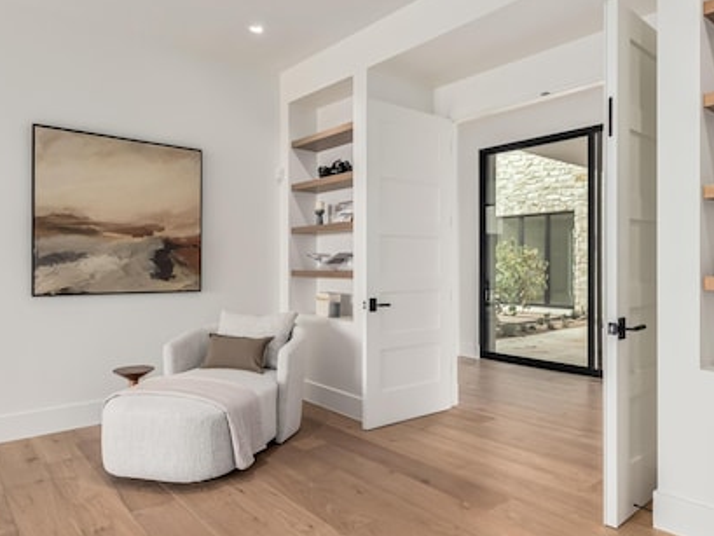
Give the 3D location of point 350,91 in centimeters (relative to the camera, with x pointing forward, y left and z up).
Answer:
(445, 6, 149)

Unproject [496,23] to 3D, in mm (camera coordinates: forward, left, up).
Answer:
(3213, -857, 1495)

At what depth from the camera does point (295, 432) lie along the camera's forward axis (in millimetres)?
3693

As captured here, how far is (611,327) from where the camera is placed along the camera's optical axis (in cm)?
235

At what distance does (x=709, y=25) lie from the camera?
228cm

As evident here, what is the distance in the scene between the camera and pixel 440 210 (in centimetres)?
433

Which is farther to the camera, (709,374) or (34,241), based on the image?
(34,241)

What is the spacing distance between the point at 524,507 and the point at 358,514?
82 centimetres

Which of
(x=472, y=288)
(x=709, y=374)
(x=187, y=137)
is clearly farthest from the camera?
(x=472, y=288)

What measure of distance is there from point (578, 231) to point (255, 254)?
3.44 m

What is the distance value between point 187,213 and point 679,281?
138 inches

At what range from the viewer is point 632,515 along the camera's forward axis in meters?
2.48

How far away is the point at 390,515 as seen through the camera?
8.19ft

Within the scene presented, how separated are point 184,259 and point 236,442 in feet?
6.23

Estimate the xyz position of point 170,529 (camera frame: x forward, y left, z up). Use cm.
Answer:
(239, 84, -118)

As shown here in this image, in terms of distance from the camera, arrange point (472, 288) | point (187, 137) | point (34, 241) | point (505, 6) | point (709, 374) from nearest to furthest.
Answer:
point (709, 374) → point (505, 6) → point (34, 241) → point (187, 137) → point (472, 288)

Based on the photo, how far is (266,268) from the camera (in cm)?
488

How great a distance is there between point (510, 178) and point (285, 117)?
2.81m

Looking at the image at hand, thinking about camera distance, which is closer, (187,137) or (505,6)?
(505,6)

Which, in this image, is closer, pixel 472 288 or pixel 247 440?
pixel 247 440

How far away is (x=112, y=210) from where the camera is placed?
13.0 feet

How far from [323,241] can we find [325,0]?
203 cm

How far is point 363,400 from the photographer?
12.5 feet
